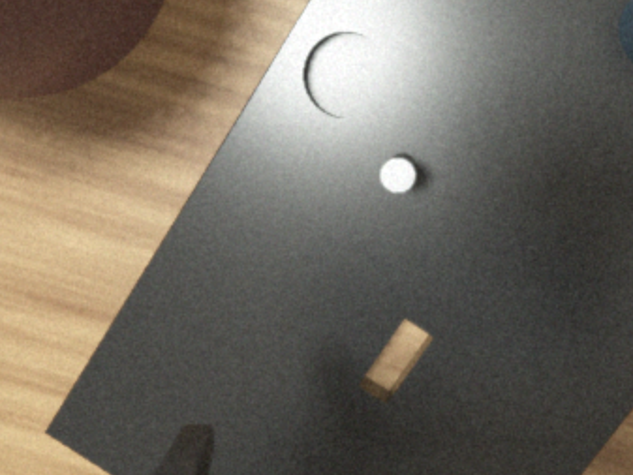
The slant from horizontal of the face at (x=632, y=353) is 0 deg.
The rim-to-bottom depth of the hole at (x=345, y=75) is 7 mm.
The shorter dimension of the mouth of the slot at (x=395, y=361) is 7 mm.
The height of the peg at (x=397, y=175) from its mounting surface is 19 mm.
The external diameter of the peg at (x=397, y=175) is 6 mm.
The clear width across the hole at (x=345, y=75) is 18 mm.
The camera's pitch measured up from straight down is 13 deg.
